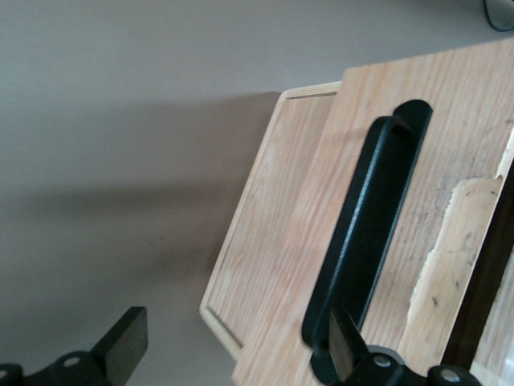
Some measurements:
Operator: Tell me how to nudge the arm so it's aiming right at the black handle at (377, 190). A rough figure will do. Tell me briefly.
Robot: The move is 8 centimeters right and 5 centimeters up.
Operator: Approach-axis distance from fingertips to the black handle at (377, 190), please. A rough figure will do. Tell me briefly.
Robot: 3 centimeters in the pointing direction.
